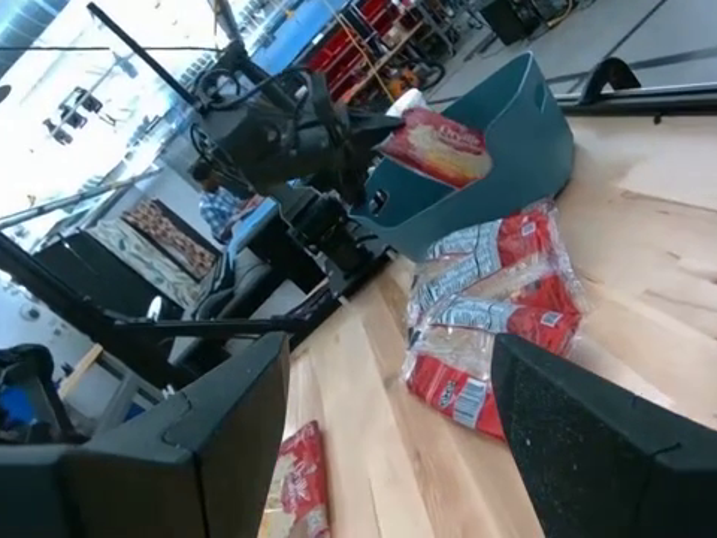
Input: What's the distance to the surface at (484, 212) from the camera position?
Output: 0.540 m
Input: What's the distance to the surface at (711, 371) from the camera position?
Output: 0.279 m
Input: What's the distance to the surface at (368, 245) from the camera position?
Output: 0.821 m
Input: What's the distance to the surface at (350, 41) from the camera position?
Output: 5.212 m
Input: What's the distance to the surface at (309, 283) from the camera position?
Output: 1.164 m
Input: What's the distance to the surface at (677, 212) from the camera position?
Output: 0.392 m
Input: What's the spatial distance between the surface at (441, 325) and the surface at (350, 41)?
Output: 5.374 m
